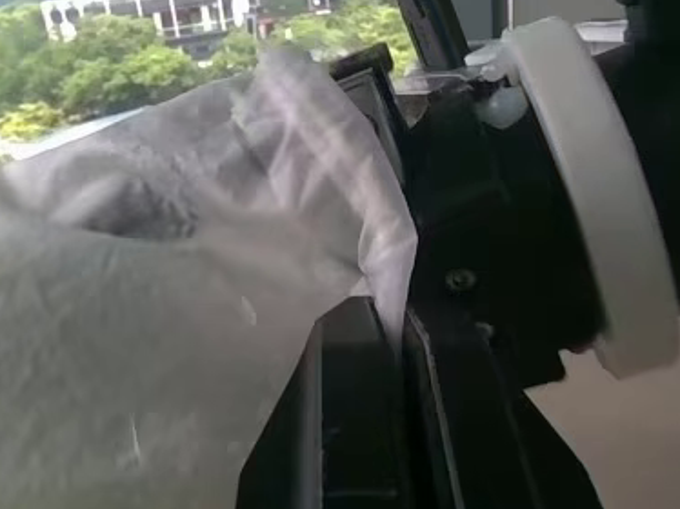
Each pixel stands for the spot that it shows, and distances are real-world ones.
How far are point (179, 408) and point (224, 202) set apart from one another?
3.7 cm

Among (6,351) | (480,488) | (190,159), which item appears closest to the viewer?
(480,488)

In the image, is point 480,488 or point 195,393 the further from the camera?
point 195,393

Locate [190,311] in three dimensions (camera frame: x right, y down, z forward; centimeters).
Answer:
(-2.1, 0.8, 10.0)

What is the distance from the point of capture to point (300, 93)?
0.115 meters

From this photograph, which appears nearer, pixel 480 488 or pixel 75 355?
pixel 480 488

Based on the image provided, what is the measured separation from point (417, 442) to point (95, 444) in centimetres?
3.9

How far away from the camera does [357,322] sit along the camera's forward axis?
83mm

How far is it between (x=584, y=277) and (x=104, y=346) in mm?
72

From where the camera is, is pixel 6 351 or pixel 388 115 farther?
pixel 388 115

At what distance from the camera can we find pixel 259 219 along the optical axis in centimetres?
11.2

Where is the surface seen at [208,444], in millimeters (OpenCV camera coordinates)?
(-16, 23, 87)

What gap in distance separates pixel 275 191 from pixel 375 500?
0.062 metres

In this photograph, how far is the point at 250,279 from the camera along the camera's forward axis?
0.348ft

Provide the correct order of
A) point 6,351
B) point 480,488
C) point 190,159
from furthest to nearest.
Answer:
point 190,159 > point 6,351 > point 480,488

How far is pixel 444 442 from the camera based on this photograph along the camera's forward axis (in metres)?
0.064

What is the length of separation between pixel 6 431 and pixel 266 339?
0.116ft

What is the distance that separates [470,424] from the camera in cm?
6.6

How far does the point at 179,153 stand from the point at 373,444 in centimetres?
7.1

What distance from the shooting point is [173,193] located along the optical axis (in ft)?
0.376

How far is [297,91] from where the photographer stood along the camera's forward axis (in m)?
0.116

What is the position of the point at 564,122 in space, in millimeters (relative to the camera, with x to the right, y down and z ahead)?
(33, -19, 108)

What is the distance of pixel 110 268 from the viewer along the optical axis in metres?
0.100
